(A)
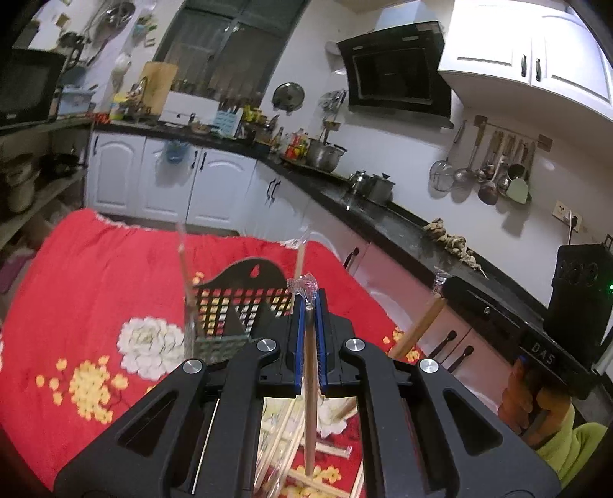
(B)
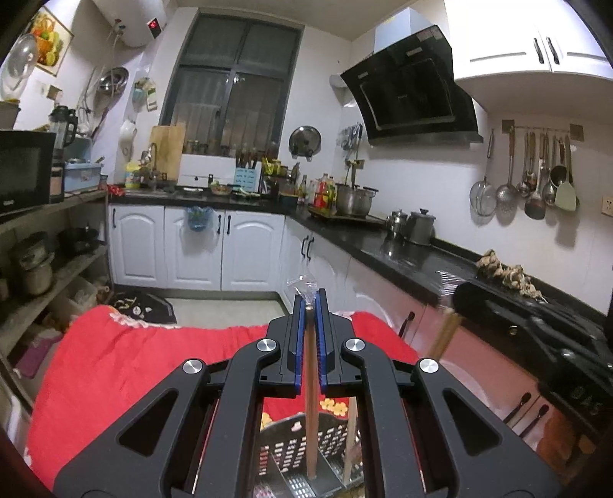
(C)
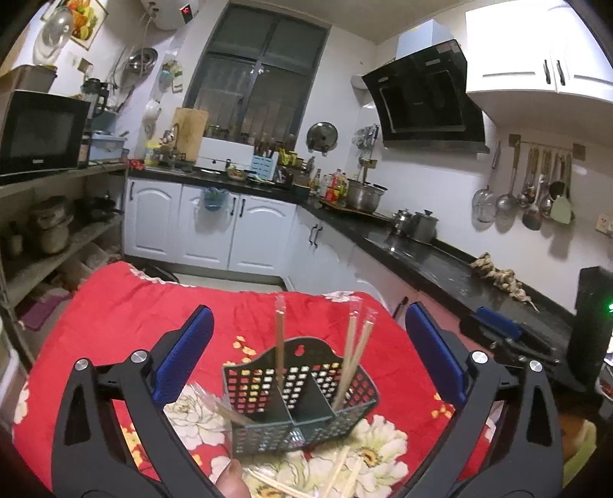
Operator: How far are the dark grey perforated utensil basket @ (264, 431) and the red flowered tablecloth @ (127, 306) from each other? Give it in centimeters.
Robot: It comes to 38.9 centimetres.
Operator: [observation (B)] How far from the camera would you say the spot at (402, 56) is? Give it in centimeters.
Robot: Somewhere near 83.8 centimetres.
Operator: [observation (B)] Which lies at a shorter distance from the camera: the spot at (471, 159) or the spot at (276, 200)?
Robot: The spot at (471, 159) is the nearer one.
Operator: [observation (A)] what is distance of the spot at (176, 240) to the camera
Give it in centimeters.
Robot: Around 51.7 centimetres.
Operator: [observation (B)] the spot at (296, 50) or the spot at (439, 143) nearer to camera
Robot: The spot at (439, 143).
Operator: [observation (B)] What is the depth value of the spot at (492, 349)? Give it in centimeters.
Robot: Maybe 33.6 centimetres.
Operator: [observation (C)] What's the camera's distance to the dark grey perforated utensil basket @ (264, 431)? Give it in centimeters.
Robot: It's about 17.8 centimetres away.
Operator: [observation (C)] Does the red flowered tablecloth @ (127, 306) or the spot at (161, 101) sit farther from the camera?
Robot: The spot at (161, 101) is deeper.
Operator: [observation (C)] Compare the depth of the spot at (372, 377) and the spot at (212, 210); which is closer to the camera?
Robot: That would be the spot at (372, 377).
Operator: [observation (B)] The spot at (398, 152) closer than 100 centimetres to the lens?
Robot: no
